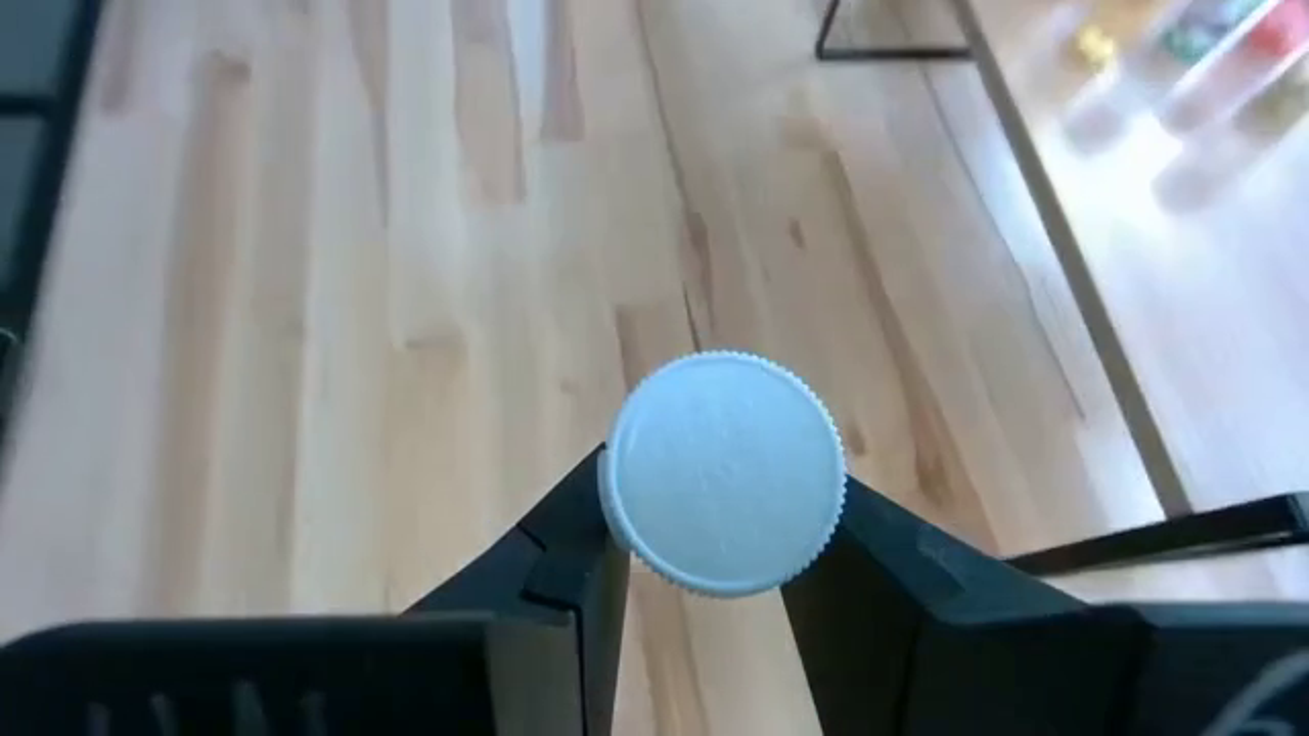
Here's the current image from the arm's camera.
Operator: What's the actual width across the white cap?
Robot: around 26 millimetres
